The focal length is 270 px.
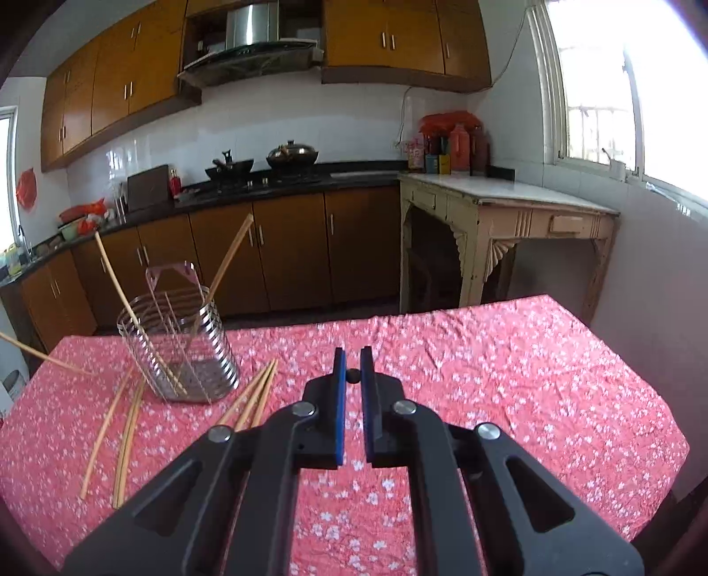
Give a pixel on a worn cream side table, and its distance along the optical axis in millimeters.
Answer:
[505,208], 636 millimeters

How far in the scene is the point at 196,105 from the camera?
4.508ft

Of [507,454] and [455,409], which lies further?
[455,409]

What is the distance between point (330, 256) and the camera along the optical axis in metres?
1.488

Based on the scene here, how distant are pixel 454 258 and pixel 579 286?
2.296 feet

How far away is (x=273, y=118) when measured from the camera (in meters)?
1.556

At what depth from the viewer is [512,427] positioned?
25.0 centimetres

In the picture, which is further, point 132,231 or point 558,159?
point 132,231

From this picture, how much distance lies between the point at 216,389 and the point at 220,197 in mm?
1286

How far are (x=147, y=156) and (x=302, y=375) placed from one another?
220.0 centimetres

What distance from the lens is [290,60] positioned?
121.1 cm

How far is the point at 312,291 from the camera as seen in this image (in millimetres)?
1575

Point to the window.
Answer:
(593,84)

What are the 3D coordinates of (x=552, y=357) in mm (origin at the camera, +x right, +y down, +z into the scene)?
(325, 111, 345)

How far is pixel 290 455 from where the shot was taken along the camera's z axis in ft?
0.192

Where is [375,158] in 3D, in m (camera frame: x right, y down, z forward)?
(0.165, -0.939, 1.797)

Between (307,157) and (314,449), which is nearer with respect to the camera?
(314,449)

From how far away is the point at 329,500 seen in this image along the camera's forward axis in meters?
0.198

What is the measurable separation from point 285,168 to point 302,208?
0.337m
